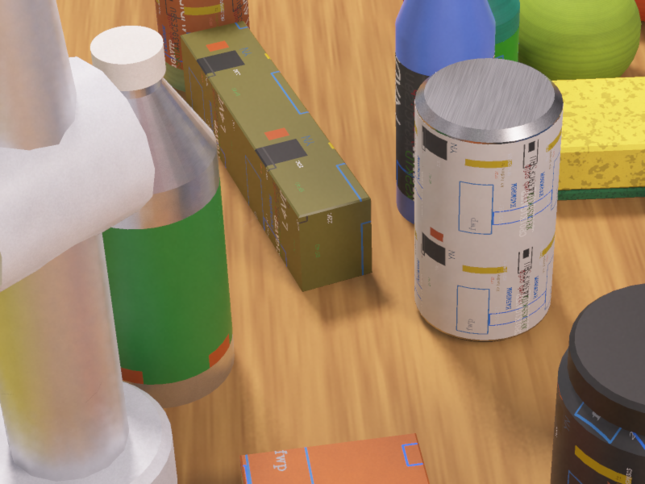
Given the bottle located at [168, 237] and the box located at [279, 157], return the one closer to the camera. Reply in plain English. Depth-wise, of the bottle located at [168, 237] and the box located at [279, 157], the nearer is the bottle.
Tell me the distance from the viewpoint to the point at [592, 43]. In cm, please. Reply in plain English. The depth of the point at [592, 43] is 94.7 cm.
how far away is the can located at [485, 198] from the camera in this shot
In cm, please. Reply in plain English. The z-distance from the camera to the can located at [485, 198] is 76.9 cm.
